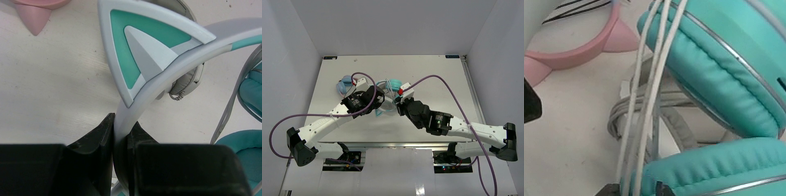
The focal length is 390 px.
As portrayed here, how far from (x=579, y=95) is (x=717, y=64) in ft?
1.127

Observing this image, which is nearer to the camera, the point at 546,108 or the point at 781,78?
the point at 781,78

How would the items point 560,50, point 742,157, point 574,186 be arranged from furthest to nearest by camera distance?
point 560,50 → point 574,186 → point 742,157

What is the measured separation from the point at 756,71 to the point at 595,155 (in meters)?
0.312

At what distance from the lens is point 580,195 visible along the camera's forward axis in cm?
41.9

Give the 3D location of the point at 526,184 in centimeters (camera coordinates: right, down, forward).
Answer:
(-14.3, 9.6, 42.3)

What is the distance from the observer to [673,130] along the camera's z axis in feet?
1.191

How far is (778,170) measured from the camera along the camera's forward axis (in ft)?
0.512

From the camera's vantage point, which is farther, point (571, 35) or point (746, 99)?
point (571, 35)

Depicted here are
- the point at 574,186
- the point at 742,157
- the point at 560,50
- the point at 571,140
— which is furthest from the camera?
the point at 560,50

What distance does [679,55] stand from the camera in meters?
0.170

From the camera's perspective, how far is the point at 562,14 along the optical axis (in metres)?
0.554

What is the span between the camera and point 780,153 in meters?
0.164

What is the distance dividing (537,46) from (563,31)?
41 millimetres

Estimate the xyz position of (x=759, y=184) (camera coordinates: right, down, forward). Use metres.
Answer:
(0.041, 0.034, 0.150)

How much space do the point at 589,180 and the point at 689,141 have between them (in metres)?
0.136

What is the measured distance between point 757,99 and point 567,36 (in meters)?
0.413

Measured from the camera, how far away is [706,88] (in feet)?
0.554

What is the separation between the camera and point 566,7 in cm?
56.6

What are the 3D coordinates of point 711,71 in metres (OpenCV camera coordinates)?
(0.024, -0.010, 0.167)

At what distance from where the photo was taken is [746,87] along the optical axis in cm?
16.8

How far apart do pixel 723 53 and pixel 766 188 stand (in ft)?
0.191

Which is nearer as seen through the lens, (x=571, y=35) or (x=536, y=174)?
(x=536, y=174)
